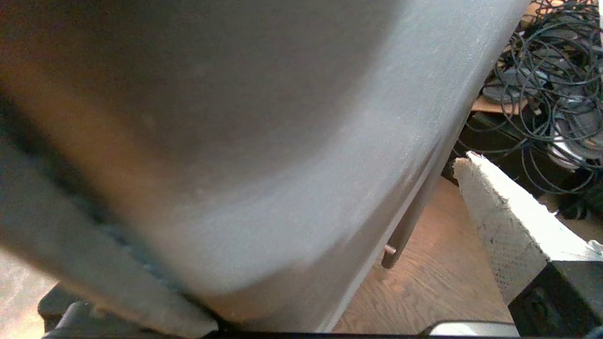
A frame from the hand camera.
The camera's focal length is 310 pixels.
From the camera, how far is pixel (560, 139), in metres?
That's 0.671 m.
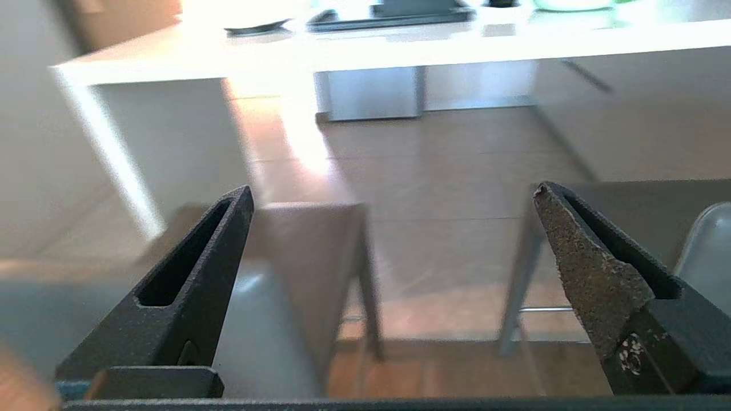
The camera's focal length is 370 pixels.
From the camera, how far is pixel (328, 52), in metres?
That's 0.627 m.
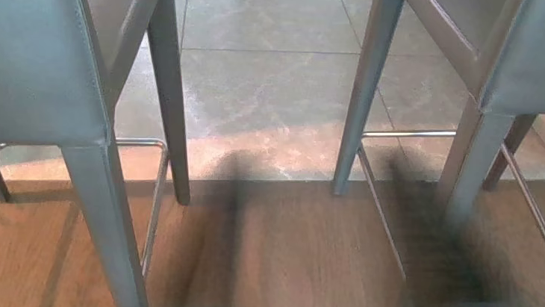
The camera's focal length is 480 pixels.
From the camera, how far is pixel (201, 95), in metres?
That's 1.369 m.
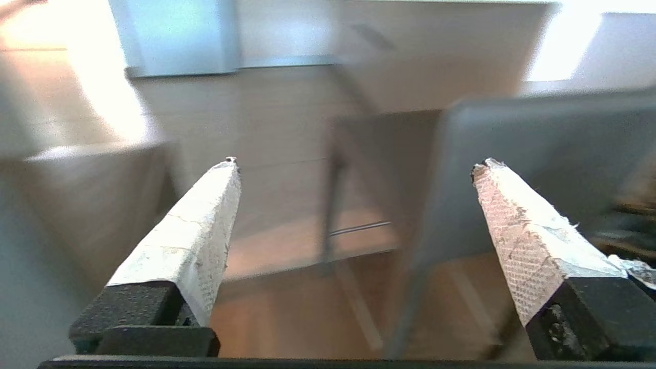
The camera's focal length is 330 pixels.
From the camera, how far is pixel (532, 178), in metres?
That's 0.426 m.
